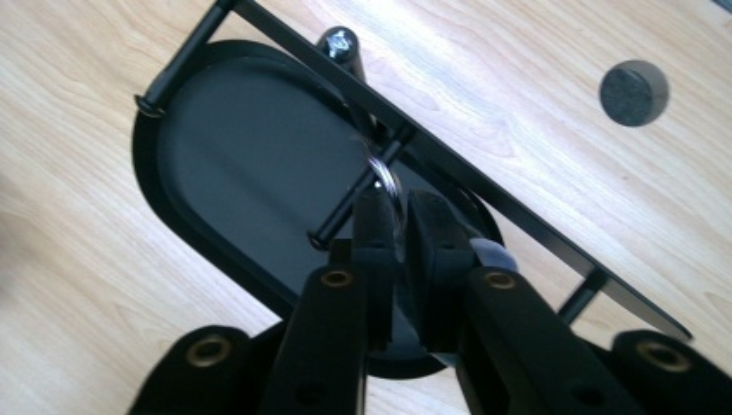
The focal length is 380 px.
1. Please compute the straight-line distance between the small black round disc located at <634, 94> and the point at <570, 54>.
About 2.2 inches.
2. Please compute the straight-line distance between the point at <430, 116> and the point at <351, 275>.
About 9.4 inches.
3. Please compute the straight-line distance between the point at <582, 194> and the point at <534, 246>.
About 2.1 inches.
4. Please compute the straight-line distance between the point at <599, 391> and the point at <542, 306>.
About 0.7 inches.
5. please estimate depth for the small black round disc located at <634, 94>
Roughly 11.0 inches.
